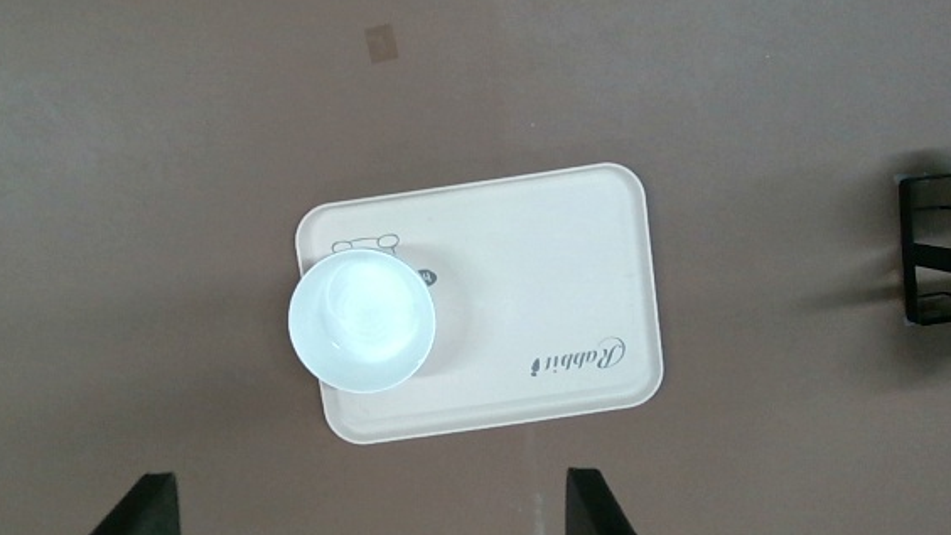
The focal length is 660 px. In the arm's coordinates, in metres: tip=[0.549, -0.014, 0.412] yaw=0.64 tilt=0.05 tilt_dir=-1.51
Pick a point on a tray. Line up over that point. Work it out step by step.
Tray: at (545, 279)
Going straight down, the gripper lands at: (418, 244)
Error right in the image: about 0.111 m
Error up in the image: about -0.034 m
Image right, in the arm's axes = (cos(yaw), sin(yaw)) = (cos(0.64), sin(0.64)) = (0.802, 0.597)
Image up, in the arm's axes = (-sin(yaw), cos(yaw)) = (-0.597, 0.802)
Move = error right * image right + error up * image up = 0.111 * (0.802, 0.597) + (-0.034) * (-0.597, 0.802) = (0.109, 0.039) m
New position = tip + move = (0.549, -0.014) + (0.109, 0.039) = (0.658, 0.025) m
Distance to move = sqrt(0.109^2 + 0.039^2) = 0.116 m
Lined up before the move (within 0.02 m)? 0.116 >= 0.02, so no
